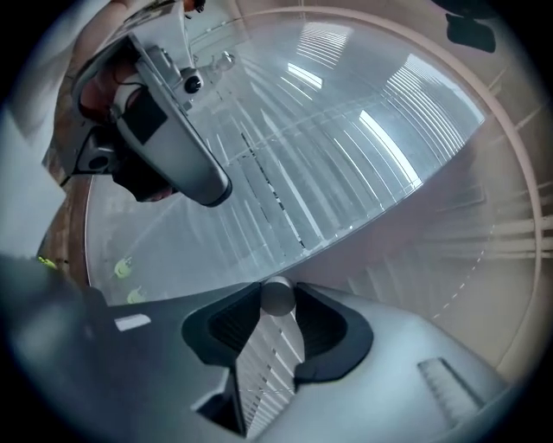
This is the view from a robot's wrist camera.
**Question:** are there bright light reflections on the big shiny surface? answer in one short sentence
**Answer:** yes, there are bright streaks of light reflected on it.

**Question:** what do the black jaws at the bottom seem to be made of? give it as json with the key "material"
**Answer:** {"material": "plastic or rubber"}

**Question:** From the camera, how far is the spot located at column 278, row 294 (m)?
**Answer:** 0.099

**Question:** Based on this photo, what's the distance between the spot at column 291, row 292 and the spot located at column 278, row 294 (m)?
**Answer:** 0.011

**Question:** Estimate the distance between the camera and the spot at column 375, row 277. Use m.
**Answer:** 0.123

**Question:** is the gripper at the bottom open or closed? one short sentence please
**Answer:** it looks mostly closed, with its tips on either side of a small round grey thing.

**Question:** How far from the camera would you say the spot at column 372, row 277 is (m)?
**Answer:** 0.123

